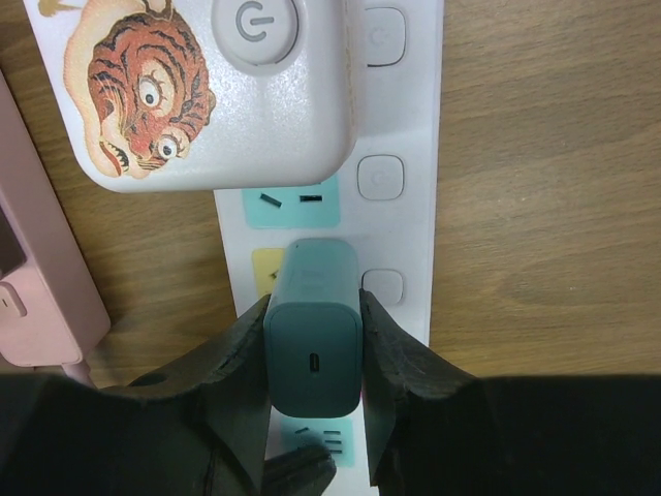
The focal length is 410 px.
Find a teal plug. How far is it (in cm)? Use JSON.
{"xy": [313, 322], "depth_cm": 10.9}
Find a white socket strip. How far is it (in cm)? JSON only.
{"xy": [386, 178], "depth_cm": 14.5}
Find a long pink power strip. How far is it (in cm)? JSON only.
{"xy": [54, 315], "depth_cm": 18.2}
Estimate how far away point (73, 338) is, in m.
0.188
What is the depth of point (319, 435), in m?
0.183
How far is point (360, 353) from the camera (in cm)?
11.3
